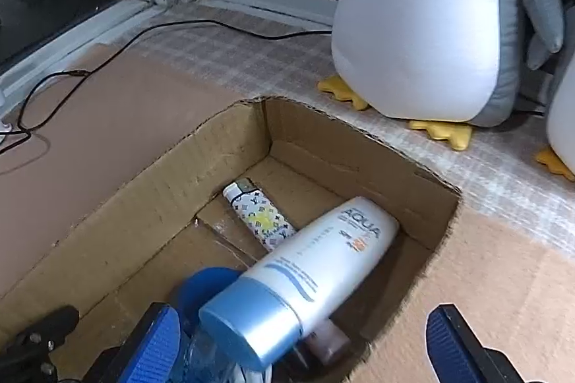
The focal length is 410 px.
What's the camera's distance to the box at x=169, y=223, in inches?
Approx. 10.8 in
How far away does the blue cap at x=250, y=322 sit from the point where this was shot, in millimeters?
Approx. 179 mm
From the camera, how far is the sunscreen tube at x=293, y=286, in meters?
Approx. 0.196 m
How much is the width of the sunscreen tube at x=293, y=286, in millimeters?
Approx. 46 mm
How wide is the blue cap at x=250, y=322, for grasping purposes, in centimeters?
Approx. 4.2 cm
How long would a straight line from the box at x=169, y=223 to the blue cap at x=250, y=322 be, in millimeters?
Approx. 125 mm
